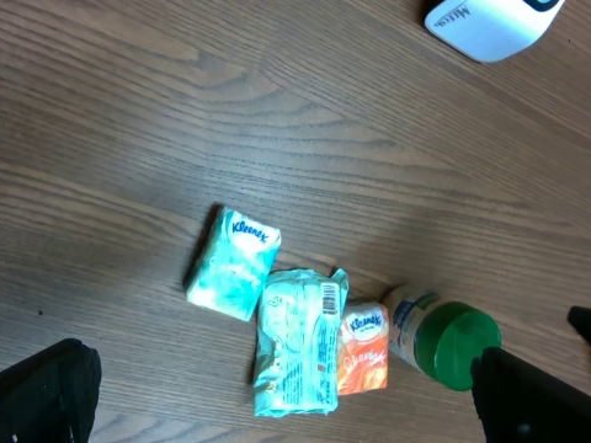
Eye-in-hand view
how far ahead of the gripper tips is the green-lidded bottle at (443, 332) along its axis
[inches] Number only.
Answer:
6.4
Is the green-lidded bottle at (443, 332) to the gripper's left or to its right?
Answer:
right
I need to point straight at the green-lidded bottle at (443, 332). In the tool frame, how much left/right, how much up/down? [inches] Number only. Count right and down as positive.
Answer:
(4.8, 5.3)
